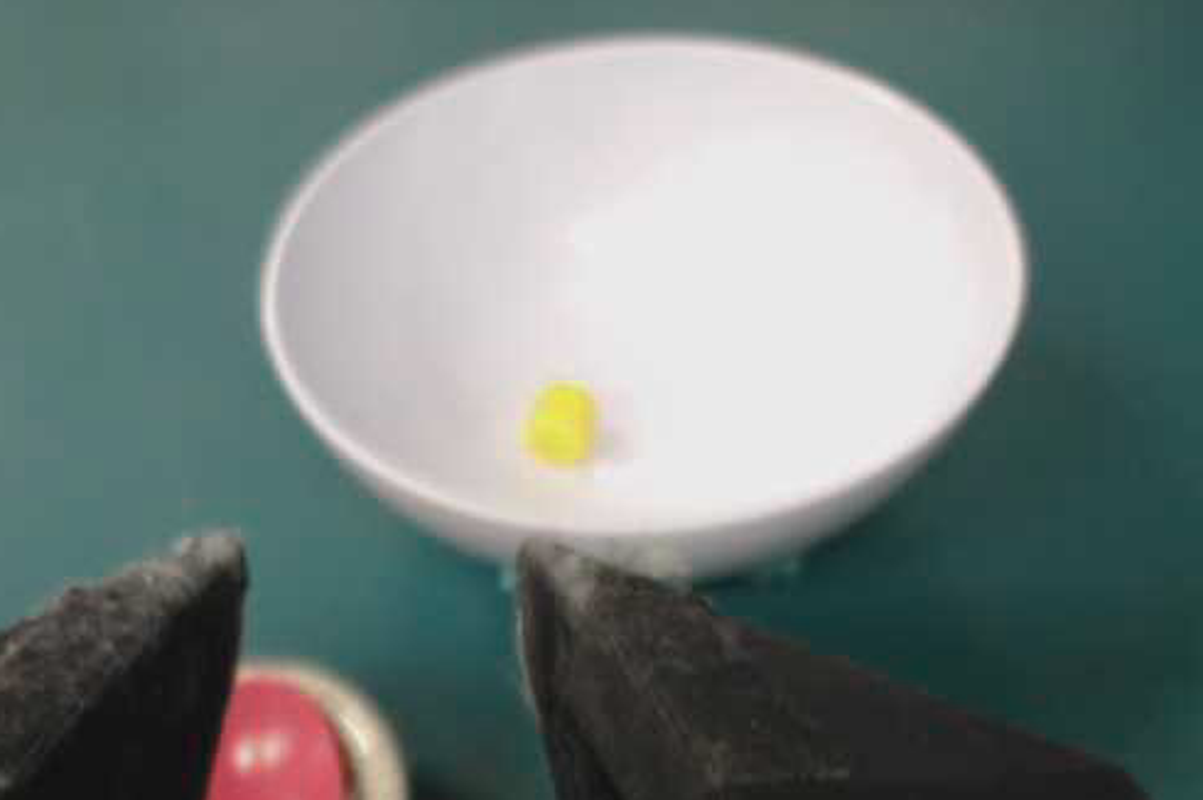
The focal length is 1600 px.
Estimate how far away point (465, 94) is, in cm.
37.3
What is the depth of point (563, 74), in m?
0.378
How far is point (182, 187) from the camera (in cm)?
47.7
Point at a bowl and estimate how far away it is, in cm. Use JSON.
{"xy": [644, 288], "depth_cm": 39.5}
